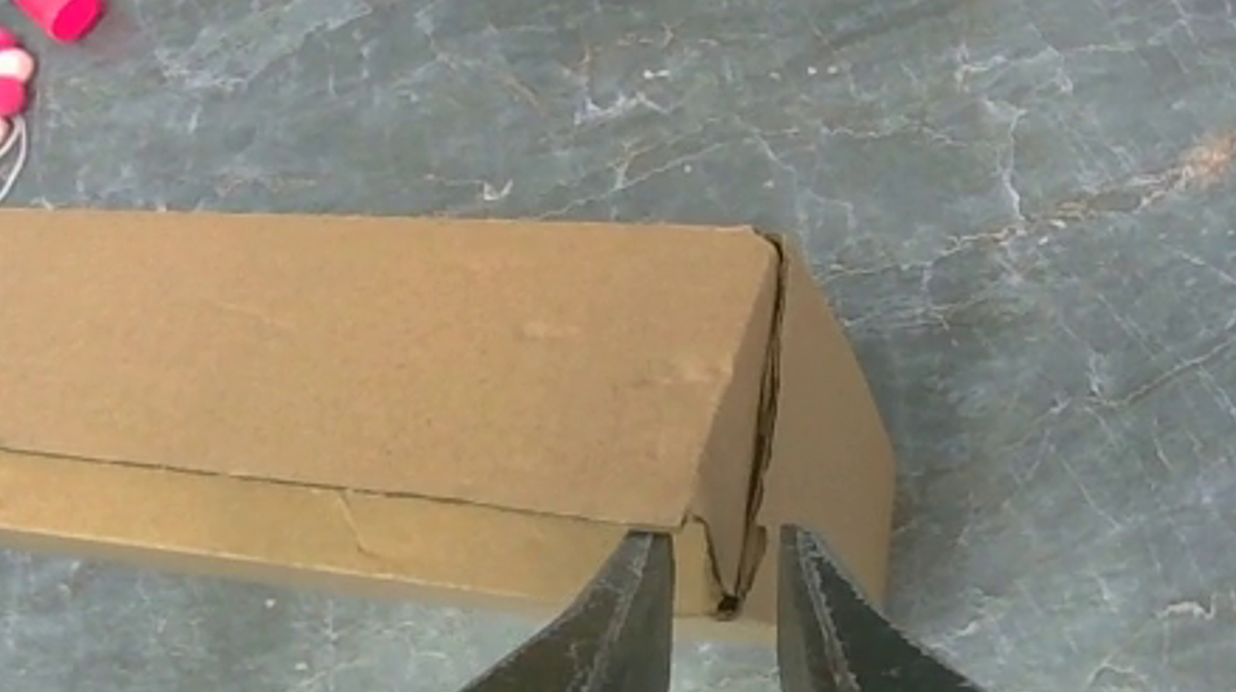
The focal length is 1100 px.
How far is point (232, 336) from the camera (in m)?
0.188
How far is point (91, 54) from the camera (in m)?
0.468
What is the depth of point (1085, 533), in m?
0.325
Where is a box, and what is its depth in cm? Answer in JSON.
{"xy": [384, 406], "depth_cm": 17.4}
